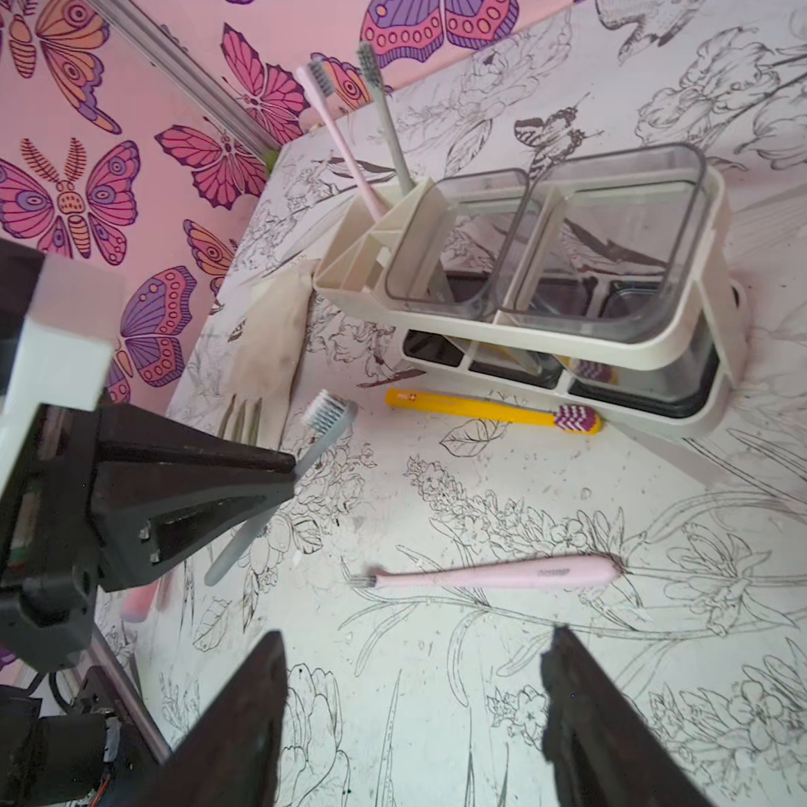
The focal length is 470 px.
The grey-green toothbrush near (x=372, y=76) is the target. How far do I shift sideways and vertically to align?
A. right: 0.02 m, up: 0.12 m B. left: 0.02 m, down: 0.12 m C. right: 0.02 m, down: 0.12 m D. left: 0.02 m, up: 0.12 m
D
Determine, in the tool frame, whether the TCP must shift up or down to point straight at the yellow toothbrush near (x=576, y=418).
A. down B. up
A
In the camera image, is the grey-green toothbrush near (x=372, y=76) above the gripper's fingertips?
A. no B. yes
B
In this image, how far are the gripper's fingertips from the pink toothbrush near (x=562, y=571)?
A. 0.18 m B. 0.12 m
A
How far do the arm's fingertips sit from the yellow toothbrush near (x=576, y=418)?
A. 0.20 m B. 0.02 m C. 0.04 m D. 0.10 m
A
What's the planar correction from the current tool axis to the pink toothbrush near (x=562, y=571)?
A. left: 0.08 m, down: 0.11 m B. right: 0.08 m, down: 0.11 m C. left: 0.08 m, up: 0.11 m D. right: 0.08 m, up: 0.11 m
B
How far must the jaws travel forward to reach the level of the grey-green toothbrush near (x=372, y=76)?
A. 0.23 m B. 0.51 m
A
